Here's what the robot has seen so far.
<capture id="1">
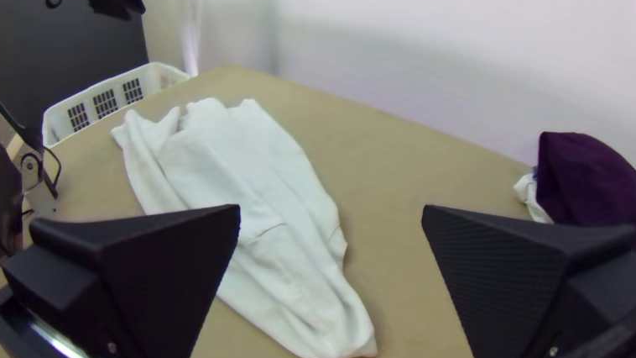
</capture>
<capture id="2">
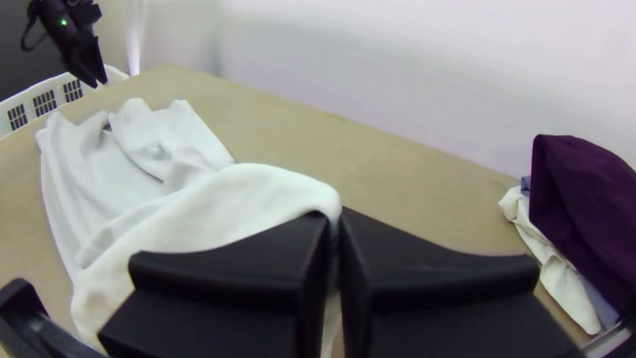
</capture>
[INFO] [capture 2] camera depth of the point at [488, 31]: 382 mm
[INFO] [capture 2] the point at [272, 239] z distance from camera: 66 mm
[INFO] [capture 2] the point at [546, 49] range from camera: 337 mm
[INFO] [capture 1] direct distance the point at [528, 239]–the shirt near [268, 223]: 279 mm
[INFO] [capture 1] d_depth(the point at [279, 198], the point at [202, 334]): 117 mm
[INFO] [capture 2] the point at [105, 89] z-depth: 583 mm
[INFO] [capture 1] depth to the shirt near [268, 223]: 309 mm
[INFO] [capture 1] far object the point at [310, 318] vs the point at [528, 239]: the point at [310, 318]
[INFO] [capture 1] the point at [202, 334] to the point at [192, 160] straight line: 236 mm
